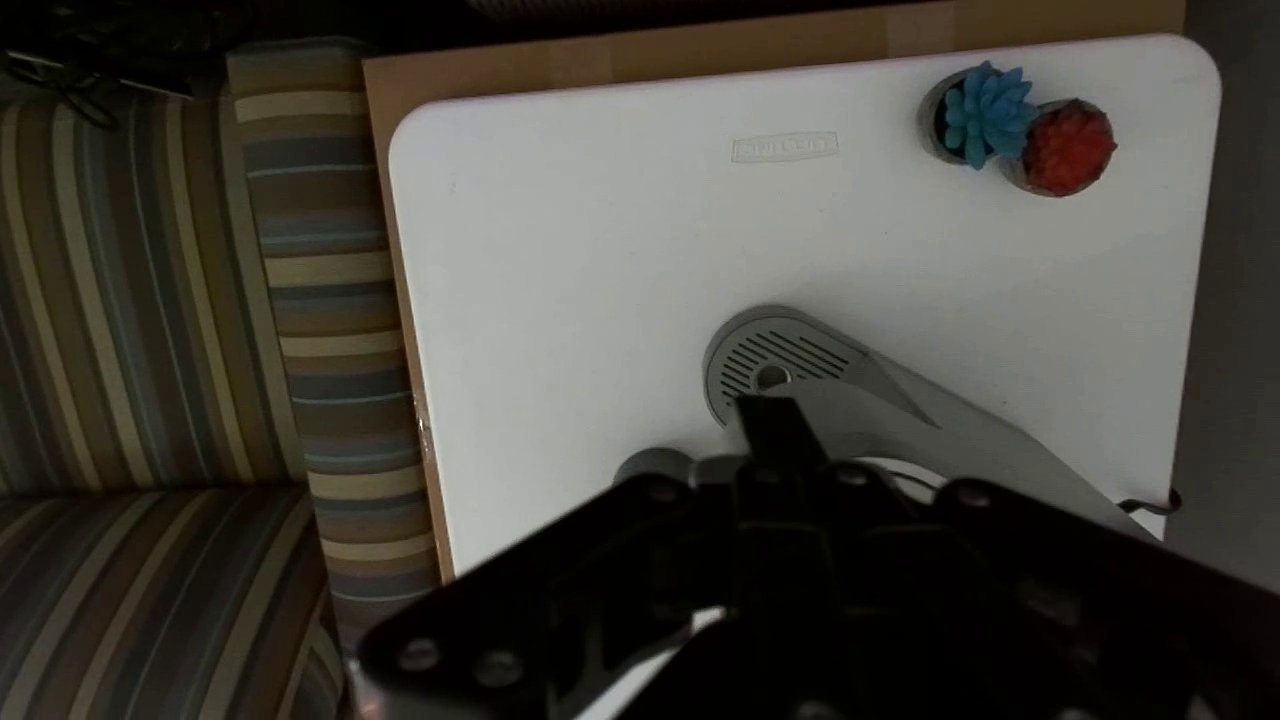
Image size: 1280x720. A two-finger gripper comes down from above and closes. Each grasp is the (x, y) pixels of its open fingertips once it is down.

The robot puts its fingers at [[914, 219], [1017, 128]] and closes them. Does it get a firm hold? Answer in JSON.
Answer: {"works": false, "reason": "finger_hits_object"}

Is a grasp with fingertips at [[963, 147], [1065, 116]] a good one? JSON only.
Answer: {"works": false, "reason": "too_narrow"}

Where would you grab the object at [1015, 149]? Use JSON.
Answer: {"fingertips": [[990, 180], [1038, 82]]}

